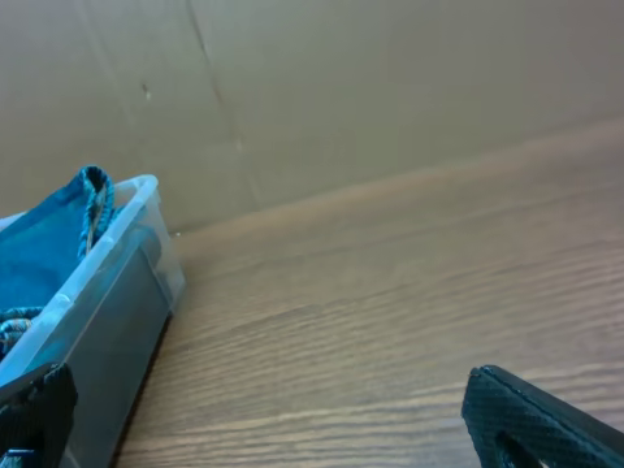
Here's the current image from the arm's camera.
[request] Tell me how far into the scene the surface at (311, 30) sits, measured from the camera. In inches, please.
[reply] That's 21.5 inches.
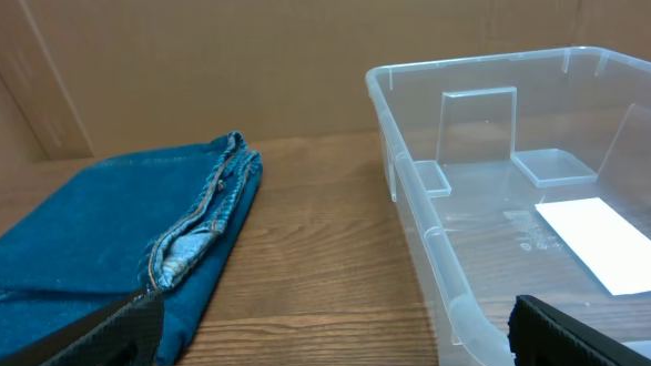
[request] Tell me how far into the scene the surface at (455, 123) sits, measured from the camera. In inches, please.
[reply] That's 17.9 inches.
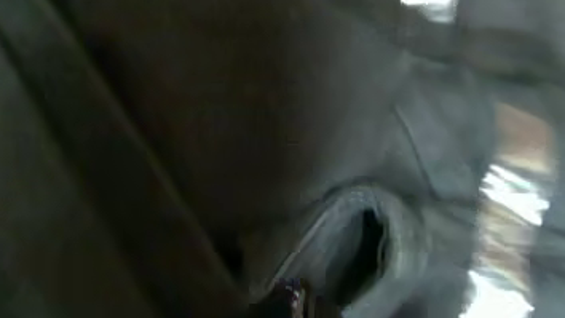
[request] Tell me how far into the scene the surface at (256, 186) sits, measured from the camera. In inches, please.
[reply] That's 5.8 inches.
